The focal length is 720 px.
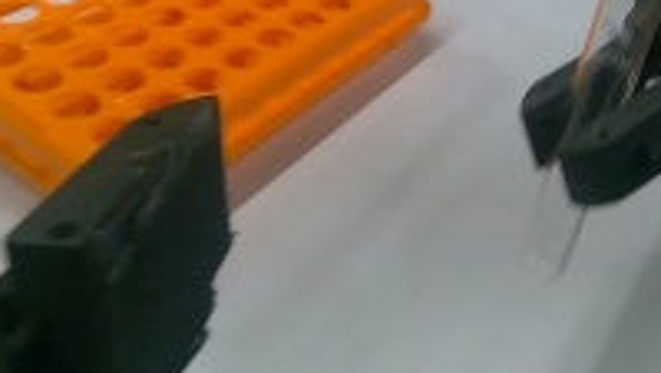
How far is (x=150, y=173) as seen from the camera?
78mm

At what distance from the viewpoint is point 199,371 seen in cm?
26.5

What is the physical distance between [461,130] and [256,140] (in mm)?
109

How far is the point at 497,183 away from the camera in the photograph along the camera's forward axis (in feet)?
1.13

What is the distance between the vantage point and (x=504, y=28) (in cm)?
44.6

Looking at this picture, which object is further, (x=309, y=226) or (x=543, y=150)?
(x=309, y=226)

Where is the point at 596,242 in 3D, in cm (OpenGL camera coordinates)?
(12.3, -2.6, -32.1)

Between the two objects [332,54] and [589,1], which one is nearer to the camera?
[332,54]

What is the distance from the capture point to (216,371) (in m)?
0.27

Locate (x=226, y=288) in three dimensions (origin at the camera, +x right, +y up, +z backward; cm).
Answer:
(-3.9, -3.9, -29.1)

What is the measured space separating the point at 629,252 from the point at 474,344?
94 mm

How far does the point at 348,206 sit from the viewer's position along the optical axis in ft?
1.07

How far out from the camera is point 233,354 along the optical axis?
270 mm

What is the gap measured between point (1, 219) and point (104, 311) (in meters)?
0.26

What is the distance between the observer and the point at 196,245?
86mm

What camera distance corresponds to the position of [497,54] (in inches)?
16.68

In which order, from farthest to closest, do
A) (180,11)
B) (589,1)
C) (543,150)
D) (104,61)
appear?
(589,1), (180,11), (104,61), (543,150)

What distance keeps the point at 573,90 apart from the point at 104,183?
0.445ft

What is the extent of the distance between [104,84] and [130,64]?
0.01 meters

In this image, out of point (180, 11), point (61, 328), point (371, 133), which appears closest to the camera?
point (61, 328)

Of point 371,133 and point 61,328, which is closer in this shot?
point 61,328

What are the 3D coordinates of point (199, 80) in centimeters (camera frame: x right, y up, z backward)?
(-5.4, 4.5, -30.9)

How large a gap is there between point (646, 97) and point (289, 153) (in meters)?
0.21
